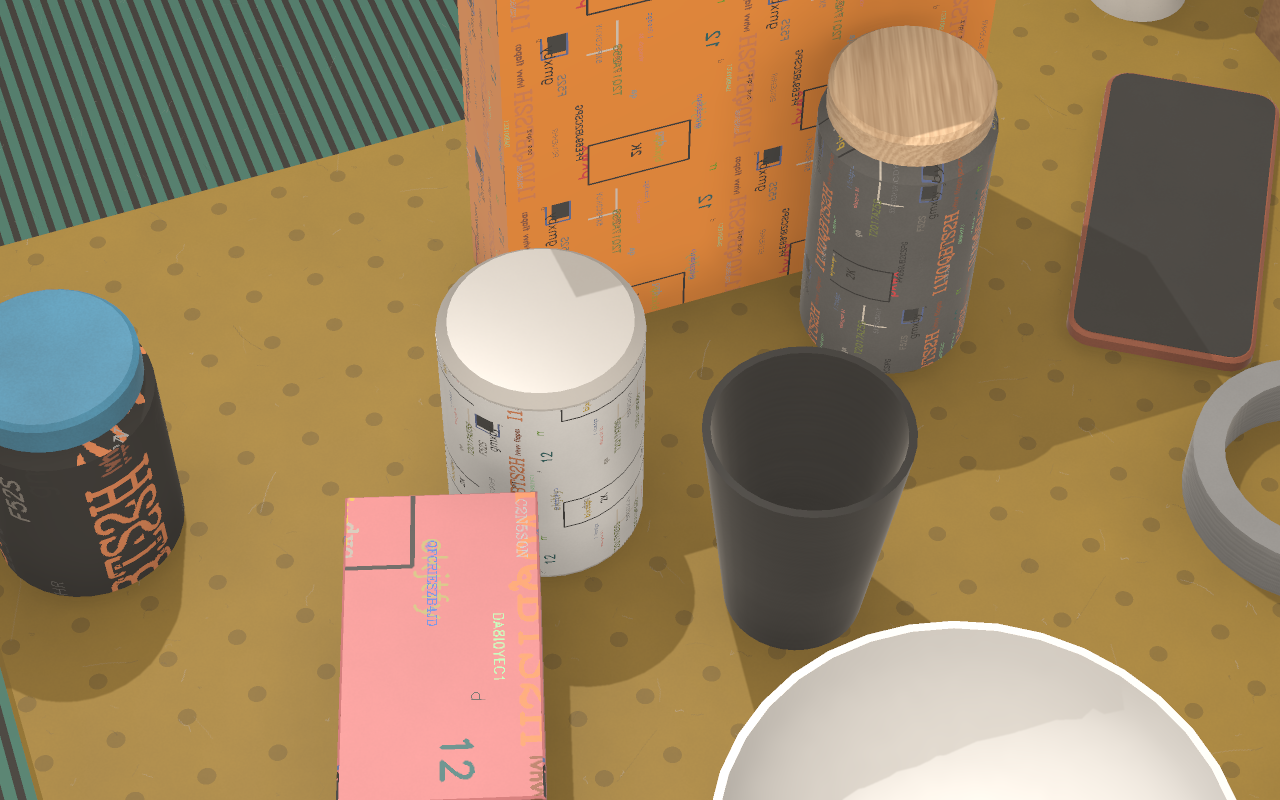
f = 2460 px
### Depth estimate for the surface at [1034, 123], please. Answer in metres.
1.077 meters

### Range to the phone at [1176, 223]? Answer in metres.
1.031 meters

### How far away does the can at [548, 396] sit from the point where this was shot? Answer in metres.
0.842 meters

